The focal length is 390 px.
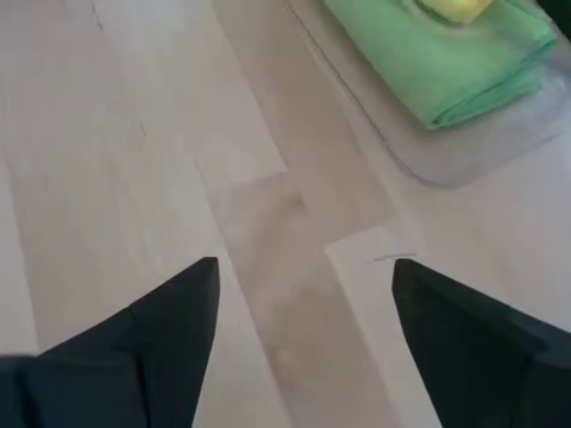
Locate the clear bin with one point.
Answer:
(493,136)

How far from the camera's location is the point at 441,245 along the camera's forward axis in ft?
0.705

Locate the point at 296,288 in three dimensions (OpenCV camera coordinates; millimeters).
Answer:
(6, 38, 196)

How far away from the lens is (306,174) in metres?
0.220

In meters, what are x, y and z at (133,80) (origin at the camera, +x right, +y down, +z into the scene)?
(-0.091, -0.080, 0.228)

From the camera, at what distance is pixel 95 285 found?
183mm

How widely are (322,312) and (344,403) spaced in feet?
0.139

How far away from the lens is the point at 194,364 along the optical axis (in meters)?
0.081

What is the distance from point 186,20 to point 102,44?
5.5cm

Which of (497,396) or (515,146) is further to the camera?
(515,146)

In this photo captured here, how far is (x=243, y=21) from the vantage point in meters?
0.255

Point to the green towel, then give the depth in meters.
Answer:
(445,60), 0.225 meters

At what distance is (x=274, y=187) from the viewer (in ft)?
0.704

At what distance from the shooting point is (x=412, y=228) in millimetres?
216

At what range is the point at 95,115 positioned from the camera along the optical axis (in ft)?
0.708

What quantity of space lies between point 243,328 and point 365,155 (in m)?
0.122

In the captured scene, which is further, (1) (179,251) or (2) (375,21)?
(2) (375,21)

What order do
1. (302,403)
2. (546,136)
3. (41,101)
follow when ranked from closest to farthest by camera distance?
(302,403), (41,101), (546,136)

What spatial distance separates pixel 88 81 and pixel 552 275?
0.947 ft
